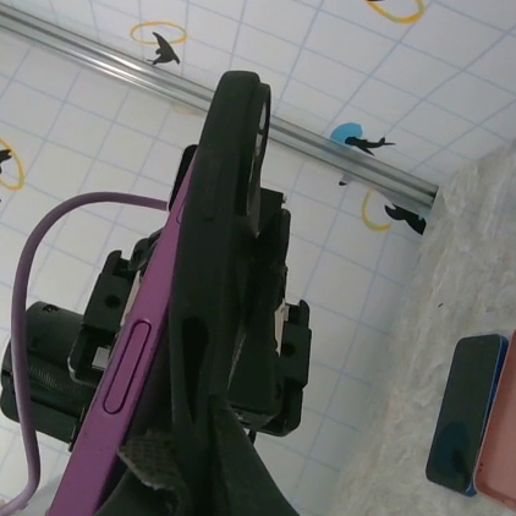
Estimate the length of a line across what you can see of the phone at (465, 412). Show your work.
True span ≈ 14.6 cm
Edge pixels: (448, 489), (483, 335)
Apparent span = √((483 − 448)² + (489 − 335)²) = 158 px
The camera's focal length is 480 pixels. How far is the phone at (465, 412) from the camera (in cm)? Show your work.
Distance from the camera = focal length × true span ÷ apparent span = 480 × 14.6 ÷ 158 = 44.4 cm
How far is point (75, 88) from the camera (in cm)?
81.3
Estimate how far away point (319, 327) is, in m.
0.76
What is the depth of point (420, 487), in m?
0.48
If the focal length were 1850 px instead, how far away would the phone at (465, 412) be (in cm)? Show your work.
Distance from the camera = focal length × true span ÷ apparent span = 1850 × 14.6 ÷ 158 = 170.9 cm
